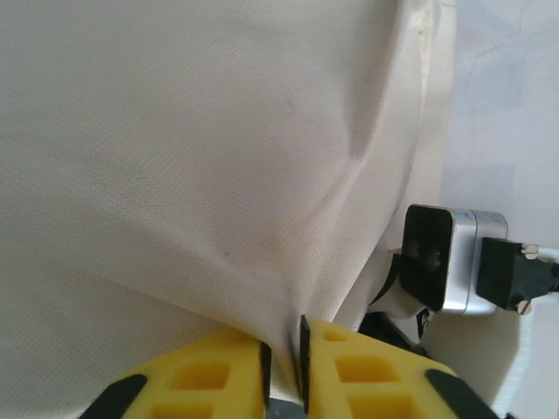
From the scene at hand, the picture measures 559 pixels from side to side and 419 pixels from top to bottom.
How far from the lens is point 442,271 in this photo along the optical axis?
0.438 ft

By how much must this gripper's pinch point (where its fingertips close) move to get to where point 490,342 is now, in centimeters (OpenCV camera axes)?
(7.8, 1.7, 3.6)

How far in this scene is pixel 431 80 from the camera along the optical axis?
31.8cm

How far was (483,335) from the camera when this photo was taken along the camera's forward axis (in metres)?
0.133

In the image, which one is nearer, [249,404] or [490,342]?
[249,404]

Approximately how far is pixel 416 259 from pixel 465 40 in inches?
12.00

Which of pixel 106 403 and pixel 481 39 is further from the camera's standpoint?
pixel 481 39

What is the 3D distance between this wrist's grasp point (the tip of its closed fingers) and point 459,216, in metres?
0.085

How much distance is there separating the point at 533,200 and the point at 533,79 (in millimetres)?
156

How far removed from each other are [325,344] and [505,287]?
0.080 m

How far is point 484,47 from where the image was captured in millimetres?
370

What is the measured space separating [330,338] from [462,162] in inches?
13.60

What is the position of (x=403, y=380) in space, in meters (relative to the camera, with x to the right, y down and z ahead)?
(0.022, 0.031, 0.061)

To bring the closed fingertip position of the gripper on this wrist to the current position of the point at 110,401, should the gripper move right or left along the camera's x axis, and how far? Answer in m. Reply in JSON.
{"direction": "left", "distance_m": 0.030}

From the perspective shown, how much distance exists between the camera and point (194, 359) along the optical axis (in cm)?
7.1

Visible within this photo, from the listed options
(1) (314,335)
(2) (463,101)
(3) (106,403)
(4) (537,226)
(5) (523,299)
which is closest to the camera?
(3) (106,403)

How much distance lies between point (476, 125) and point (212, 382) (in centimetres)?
40.3

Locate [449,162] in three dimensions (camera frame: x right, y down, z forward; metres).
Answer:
(0.173, -0.046, 0.350)

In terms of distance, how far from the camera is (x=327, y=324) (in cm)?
8.5

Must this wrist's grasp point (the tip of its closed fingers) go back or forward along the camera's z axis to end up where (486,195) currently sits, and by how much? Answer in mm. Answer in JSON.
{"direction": "forward", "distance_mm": 298}

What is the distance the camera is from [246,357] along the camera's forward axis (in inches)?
2.74

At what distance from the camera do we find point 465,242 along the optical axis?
0.129 m

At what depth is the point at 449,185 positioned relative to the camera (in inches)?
13.88

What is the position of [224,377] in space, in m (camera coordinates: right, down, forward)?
(-0.011, 0.035, 0.069)

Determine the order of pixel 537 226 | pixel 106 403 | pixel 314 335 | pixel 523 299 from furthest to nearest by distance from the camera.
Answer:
pixel 537 226 → pixel 523 299 → pixel 314 335 → pixel 106 403

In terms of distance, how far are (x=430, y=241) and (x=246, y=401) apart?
114 mm

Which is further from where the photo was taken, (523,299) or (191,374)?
(523,299)
